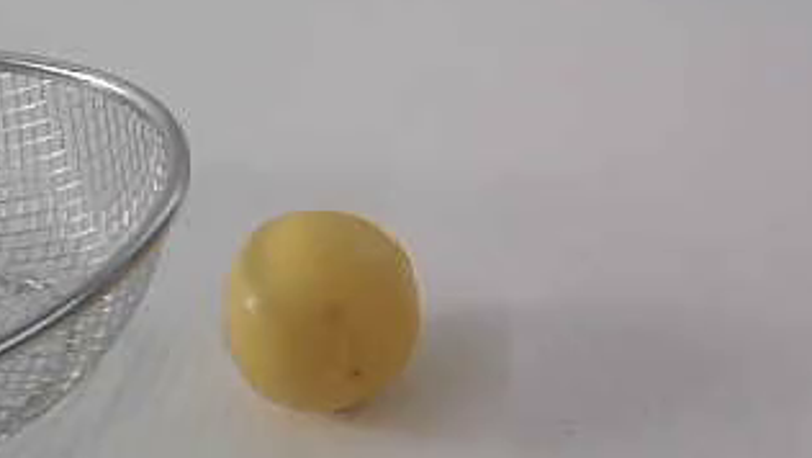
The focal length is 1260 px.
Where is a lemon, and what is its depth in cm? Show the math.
Position in the image: (325, 310)
Edges: (325, 212), (325, 412)
Apparent size = 412 - 212 = 200 px
True size: about 5.9 cm
Depth = focal length * true size / apparent size = 1260 * 5.9 / 200 = 37.2 cm
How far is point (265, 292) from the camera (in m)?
0.34
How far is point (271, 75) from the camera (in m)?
0.56
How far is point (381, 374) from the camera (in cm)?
36.6
